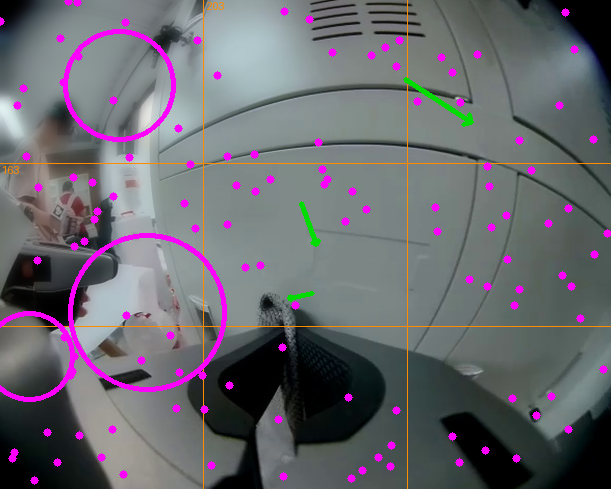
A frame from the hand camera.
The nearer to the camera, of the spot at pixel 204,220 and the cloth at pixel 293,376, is the cloth at pixel 293,376.
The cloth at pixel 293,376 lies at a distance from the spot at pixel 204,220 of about 14 cm.
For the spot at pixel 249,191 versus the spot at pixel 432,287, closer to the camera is the spot at pixel 432,287.
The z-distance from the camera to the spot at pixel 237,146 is 9 cm.
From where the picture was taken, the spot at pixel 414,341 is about 9 cm away.
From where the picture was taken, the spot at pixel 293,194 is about 9 cm away.
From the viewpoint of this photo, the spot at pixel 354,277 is 9 cm away.
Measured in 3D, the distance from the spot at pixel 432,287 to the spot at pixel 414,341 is 4 cm.
